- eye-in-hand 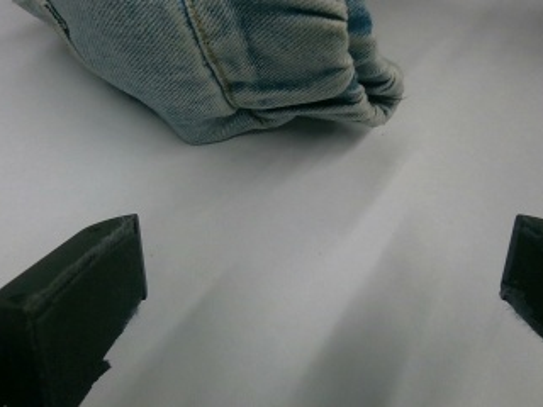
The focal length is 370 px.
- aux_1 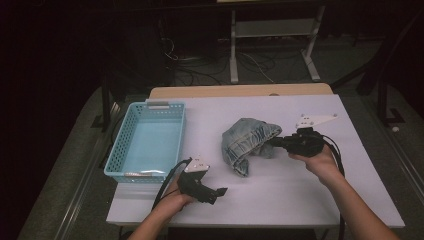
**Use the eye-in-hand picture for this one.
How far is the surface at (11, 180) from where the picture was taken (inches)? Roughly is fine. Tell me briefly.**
It's 6 inches away.

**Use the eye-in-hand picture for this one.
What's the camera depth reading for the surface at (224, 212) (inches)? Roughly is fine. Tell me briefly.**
Approximately 6 inches.

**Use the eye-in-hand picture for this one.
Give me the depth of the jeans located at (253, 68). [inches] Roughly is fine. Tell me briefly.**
The camera is 5 inches from the jeans located at (253, 68).

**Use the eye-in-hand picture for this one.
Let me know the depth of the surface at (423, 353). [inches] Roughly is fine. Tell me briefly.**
It's 5 inches away.

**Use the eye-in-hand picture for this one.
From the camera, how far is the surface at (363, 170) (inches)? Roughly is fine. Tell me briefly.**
6 inches, roughly.

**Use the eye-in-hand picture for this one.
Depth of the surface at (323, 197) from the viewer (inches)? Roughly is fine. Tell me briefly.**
Around 6 inches.

